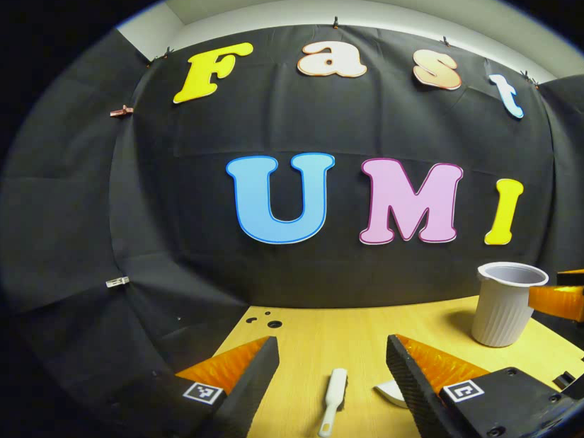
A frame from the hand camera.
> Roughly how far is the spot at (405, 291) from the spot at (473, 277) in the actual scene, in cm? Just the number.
31.0
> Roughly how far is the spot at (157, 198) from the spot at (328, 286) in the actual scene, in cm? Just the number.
71.5
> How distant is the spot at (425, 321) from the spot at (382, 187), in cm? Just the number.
53.7
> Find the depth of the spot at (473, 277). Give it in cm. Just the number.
65.6
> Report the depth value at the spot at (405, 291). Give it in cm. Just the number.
71.6
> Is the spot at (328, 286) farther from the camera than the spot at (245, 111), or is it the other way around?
spot at (328, 286)
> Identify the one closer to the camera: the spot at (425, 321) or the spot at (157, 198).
spot at (425, 321)
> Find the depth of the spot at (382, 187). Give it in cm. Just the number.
64.7
